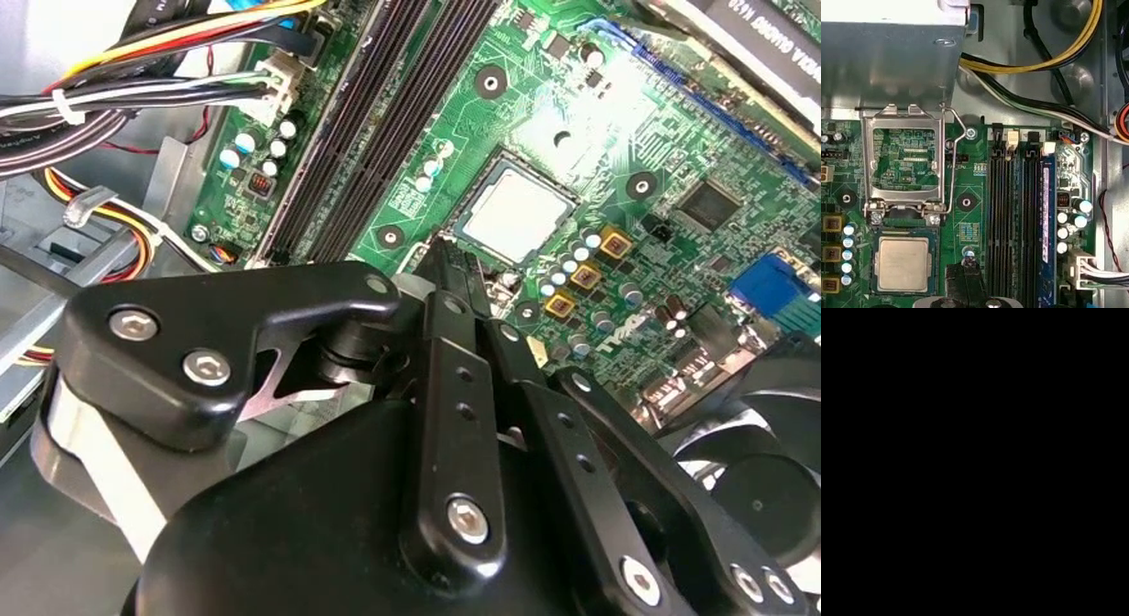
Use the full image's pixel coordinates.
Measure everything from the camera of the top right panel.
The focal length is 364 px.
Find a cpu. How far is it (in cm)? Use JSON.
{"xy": [903, 264], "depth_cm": 22.0}
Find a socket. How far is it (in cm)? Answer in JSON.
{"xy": [872, 252], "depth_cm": 22.2}
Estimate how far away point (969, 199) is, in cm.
22.9
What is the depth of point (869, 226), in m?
0.23
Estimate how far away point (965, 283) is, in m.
0.13
